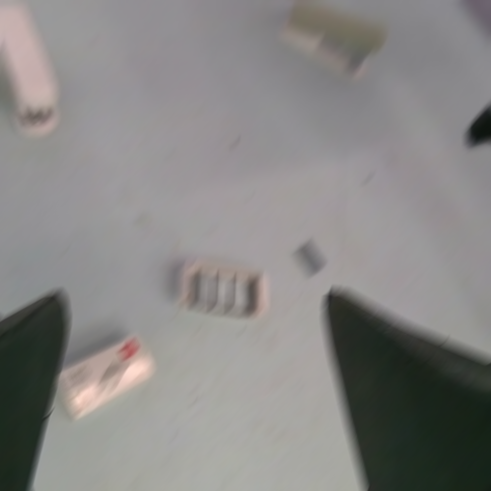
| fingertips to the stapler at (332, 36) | 43.3 cm. |
